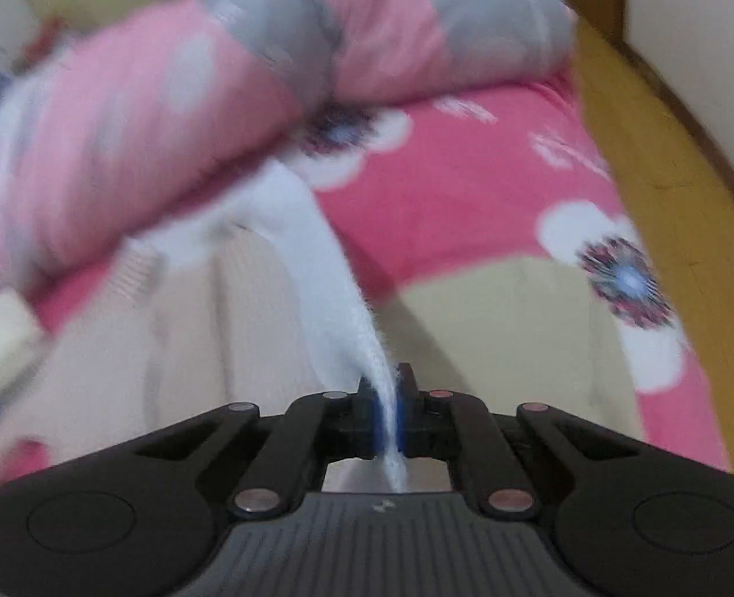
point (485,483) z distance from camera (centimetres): 6.2
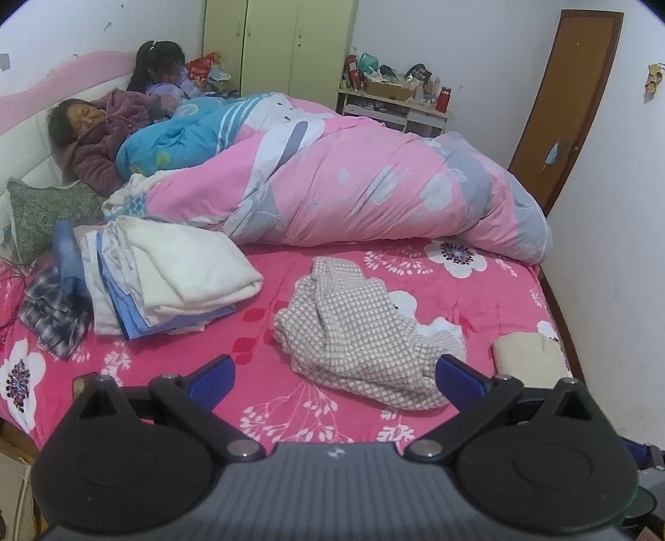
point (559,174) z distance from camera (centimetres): 157.6
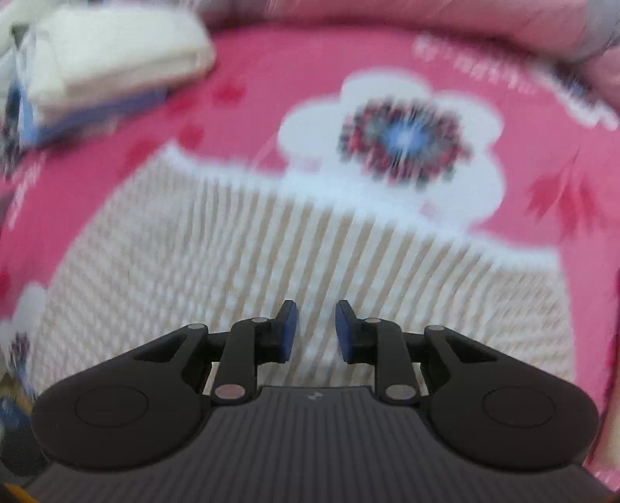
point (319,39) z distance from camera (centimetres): 40.7
